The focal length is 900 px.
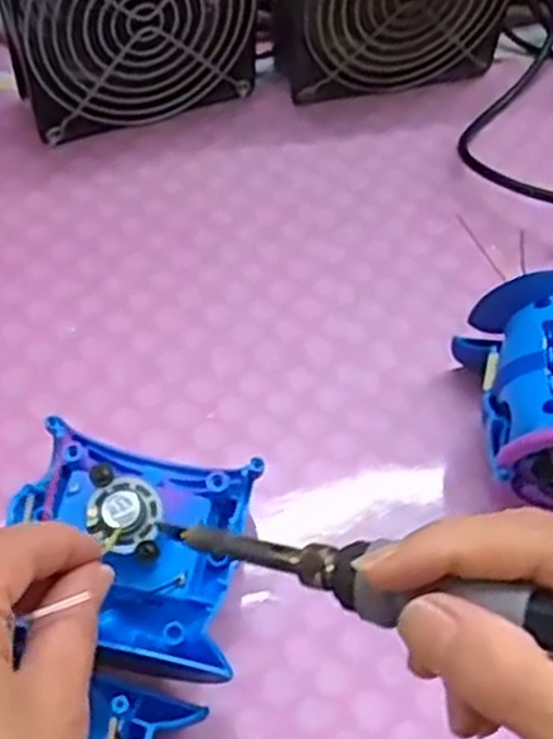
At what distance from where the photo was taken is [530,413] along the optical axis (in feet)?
1.067

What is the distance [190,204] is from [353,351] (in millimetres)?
116

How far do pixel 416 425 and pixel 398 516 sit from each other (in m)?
0.044

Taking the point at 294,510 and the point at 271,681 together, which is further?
the point at 294,510

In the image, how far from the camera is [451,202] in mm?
453

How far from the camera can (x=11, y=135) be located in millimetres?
465

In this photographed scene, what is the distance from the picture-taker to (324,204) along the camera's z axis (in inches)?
17.75

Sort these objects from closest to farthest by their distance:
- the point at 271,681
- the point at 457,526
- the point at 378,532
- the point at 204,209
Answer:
the point at 457,526
the point at 271,681
the point at 378,532
the point at 204,209

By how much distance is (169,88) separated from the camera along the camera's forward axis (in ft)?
1.532

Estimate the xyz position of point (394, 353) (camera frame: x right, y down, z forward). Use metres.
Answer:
(0.053, -0.007, 0.404)

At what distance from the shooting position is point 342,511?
0.356m

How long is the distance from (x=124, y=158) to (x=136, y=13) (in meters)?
0.072

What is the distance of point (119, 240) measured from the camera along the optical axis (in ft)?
1.414

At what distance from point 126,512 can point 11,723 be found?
0.103 meters

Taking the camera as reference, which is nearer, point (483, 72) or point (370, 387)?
point (370, 387)

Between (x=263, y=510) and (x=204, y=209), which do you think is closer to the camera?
(x=263, y=510)

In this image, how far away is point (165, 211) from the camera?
1.459ft

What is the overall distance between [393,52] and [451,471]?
0.785 feet

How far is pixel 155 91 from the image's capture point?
46.4cm

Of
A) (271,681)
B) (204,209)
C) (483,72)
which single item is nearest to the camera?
(271,681)

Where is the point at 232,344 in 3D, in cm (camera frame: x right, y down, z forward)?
(-2.0, -1.1, 40.1)

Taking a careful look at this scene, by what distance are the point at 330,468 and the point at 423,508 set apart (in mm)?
41

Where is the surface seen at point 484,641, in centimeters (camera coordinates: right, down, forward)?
(4.9, 6.5, 21.1)
